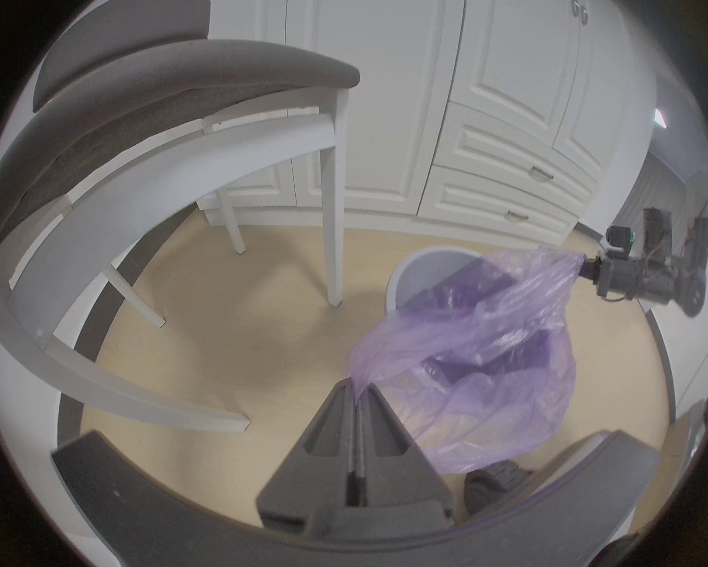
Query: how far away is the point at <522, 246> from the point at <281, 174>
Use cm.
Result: Estimated: 100.0 centimeters.
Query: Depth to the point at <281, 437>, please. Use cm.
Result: That's 27.4 centimeters.
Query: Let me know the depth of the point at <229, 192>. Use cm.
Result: It's 54.2 centimeters away.
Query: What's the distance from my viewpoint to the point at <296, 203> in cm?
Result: 58.8 centimeters from the camera.
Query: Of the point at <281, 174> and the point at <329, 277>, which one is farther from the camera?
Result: The point at <281, 174> is more distant.
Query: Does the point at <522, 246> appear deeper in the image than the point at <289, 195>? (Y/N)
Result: Y.
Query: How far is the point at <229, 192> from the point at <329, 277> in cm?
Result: ~50.4 centimeters
